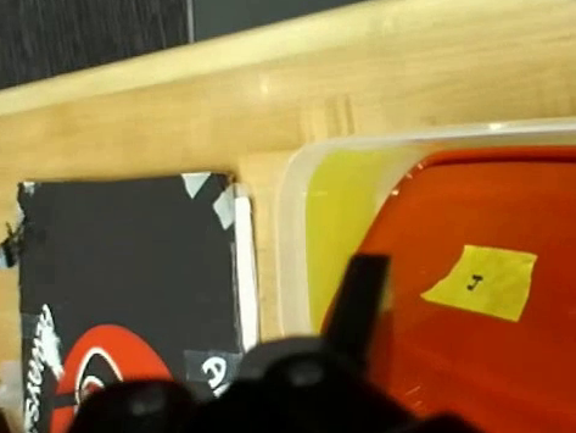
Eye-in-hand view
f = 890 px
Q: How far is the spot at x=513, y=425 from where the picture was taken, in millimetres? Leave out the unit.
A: 255
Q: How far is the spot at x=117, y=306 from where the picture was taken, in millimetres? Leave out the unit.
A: 645
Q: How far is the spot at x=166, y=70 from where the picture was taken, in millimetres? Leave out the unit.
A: 599
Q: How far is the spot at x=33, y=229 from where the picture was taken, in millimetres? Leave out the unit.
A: 742
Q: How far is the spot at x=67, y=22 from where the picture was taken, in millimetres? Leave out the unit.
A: 2719
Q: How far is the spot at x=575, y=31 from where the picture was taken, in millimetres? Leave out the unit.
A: 358
